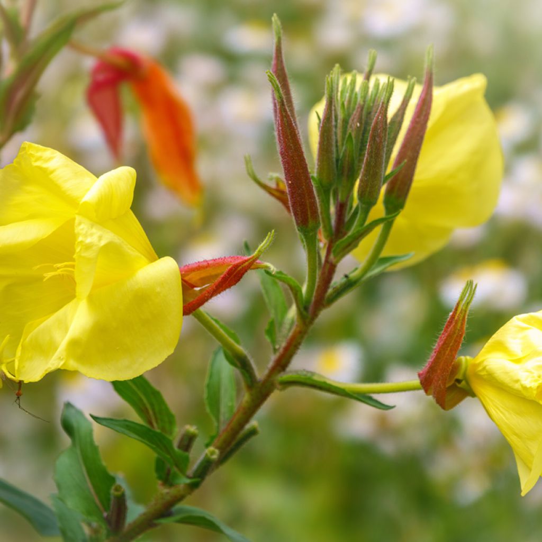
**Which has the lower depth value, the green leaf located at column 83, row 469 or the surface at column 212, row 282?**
the surface at column 212, row 282

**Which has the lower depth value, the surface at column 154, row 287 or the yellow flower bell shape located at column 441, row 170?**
the surface at column 154, row 287

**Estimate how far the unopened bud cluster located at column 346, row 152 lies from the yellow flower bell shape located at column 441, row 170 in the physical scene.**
4.4cm

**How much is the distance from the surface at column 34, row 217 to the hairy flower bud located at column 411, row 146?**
9.5cm

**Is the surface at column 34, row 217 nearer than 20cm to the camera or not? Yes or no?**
no

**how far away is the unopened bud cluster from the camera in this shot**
27.8cm

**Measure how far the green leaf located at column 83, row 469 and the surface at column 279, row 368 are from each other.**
6.8cm

